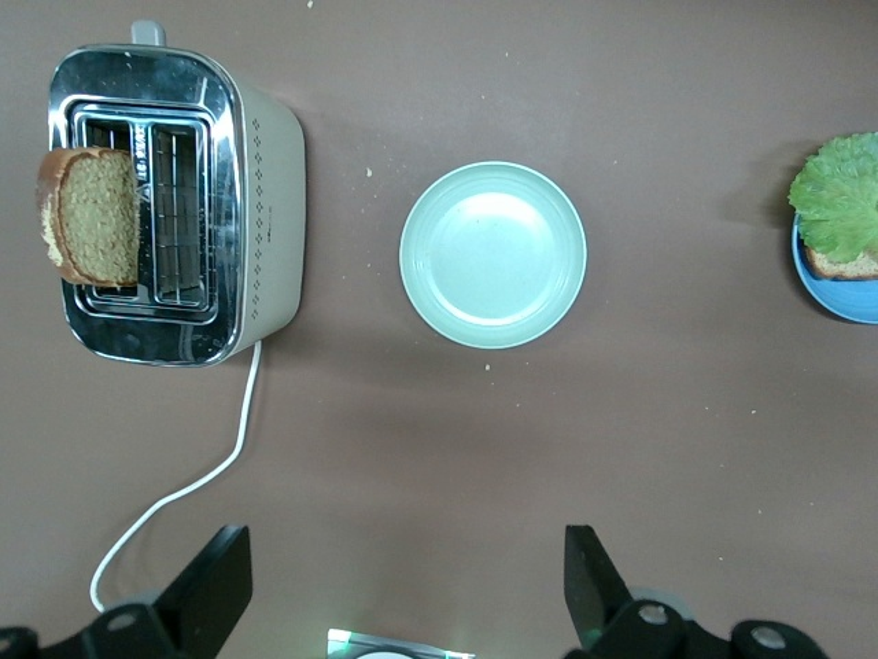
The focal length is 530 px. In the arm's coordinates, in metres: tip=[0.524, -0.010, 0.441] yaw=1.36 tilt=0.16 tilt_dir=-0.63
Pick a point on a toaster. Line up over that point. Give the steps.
Toaster: at (214, 147)
Spot straight below the gripper: (459, 299)
Error right in the image ≈ -0.180 m
Error up in the image ≈ 0.148 m
Image right, in the arm's axes = (cos(yaw), sin(yaw)) = (cos(1.36), sin(1.36)) = (0.209, 0.978)
Image up, in the arm's axes = (-sin(yaw), cos(yaw)) = (-0.978, 0.209)
Move = error right × image right + error up × image up = -0.180 × (0.209, 0.978) + 0.148 × (-0.978, 0.209) = (-0.182, -0.145) m
New position = tip + move = (0.524, -0.010) + (-0.182, -0.145) = (0.342, -0.155) m
Distance to move = √((-0.182)² + (-0.145)²) = 0.233 m
Lined up before the move (within 0.02 m)? 0.233 ≥ 0.02, so no
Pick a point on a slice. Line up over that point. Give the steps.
Slice: at (87, 186)
Spot straight below the gripper: (459, 299)
Error right in the image ≈ -0.269 m
Error up in the image ≈ 0.120 m
Image right, in the arm's axes = (cos(yaw), sin(yaw)) = (cos(1.36), sin(1.36)) = (0.209, 0.978)
Image up, in the arm's axes = (-sin(yaw), cos(yaw)) = (-0.978, 0.209)
Move = error right × image right + error up × image up = -0.269 × (0.209, 0.978) + 0.120 × (-0.978, 0.209) = (-0.174, -0.238) m
New position = tip + move = (0.524, -0.010) + (-0.174, -0.238) = (0.350, -0.248) m
Distance to move = √((-0.174)² + (-0.238)²) = 0.295 m
Lined up before the move (within 0.02 m)? 0.295 ≥ 0.02, so no
